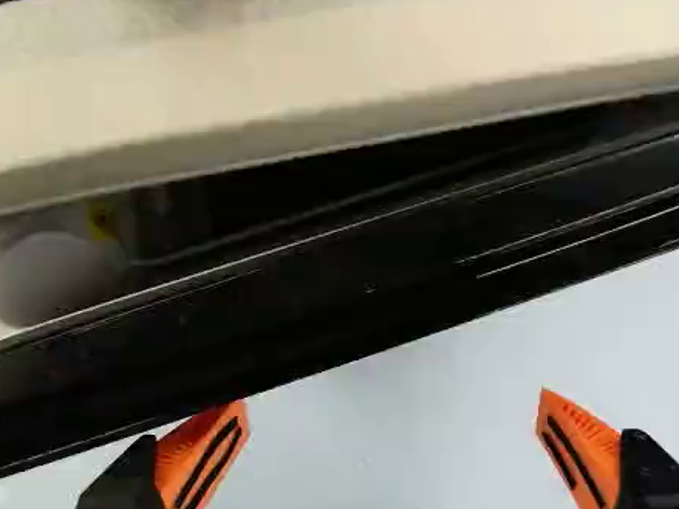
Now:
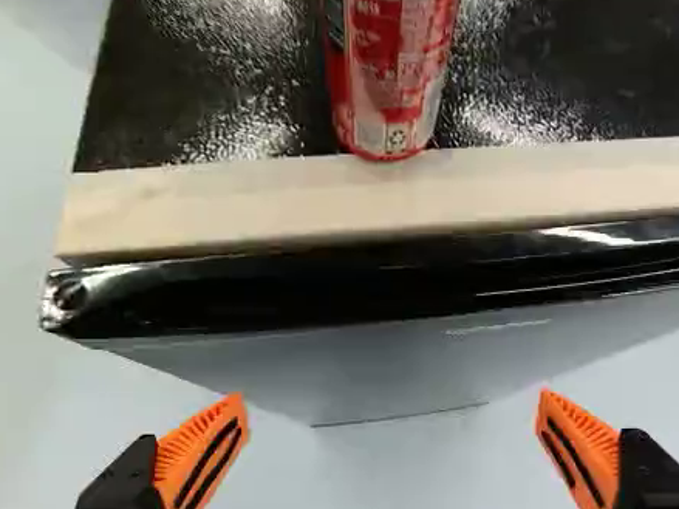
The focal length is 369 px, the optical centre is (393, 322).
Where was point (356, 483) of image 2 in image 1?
[342, 381]
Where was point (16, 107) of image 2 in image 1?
out of view
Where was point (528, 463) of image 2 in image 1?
[512, 349]
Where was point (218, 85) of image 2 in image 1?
out of view
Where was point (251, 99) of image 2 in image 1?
out of view
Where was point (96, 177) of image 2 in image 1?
out of view
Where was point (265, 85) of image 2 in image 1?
out of view
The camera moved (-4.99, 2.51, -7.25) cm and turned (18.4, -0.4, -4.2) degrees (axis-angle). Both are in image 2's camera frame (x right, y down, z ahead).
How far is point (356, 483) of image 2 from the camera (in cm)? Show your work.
Same point in image 1: (342, 381)
Lens distortion: small
With the camera's turn undone = (342, 381) rotated by (-18.4, 0.4, 4.2) degrees = (330, 509)
Parallax in x = 330 − 356 = -26 px
Pixels from centre = 330 − 393 = -63 px
Depth = (focal length × move right − pixels from centre × move ahead) / parallax = (369 × (-4.99) − (-63) × (-7.25)) / (-26) = (-1841.31 − 456.75) / (-26) = -2298.06 / (-26) = 88.4 cm
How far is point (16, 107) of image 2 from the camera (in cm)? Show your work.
Same point in image 1: out of view, so can't triangulate
Depth by eye ≈ 116.6 cm
